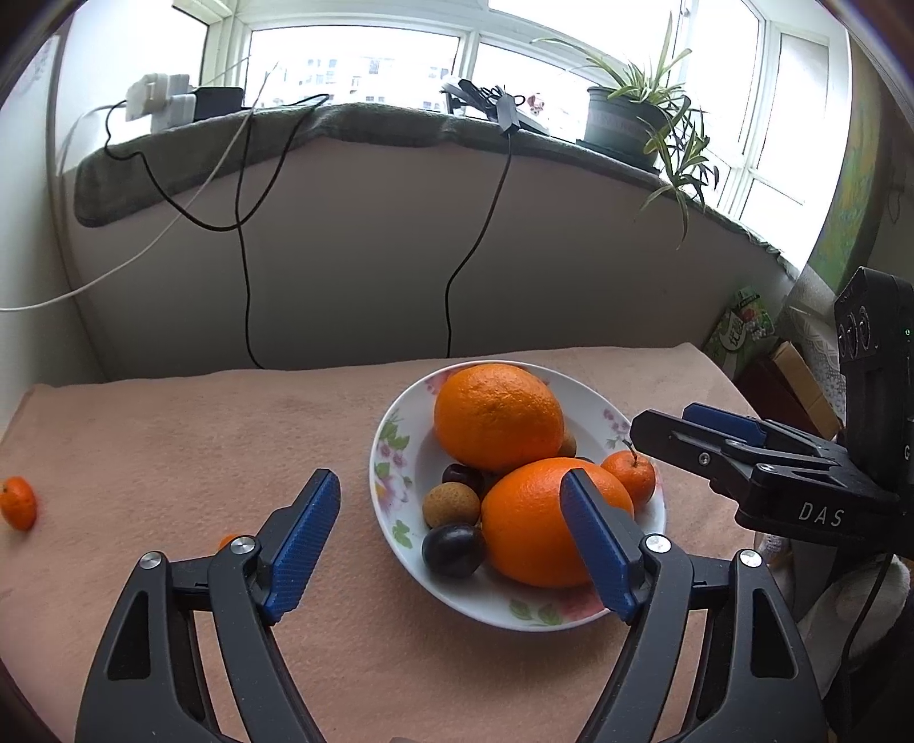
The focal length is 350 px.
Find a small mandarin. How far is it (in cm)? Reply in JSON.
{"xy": [631, 474], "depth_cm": 16.9}
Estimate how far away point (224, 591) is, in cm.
5.3
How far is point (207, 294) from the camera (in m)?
0.311
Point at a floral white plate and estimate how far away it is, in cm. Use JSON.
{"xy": [395, 457], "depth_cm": 18.5}
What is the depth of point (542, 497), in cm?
13.7
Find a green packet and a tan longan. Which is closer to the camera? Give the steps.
Green packet: at (742, 331), depth ≈ 59.0 cm
Tan longan: at (451, 503), depth ≈ 15.5 cm
Comparison: 15.5 < 59.0
Answer: tan longan
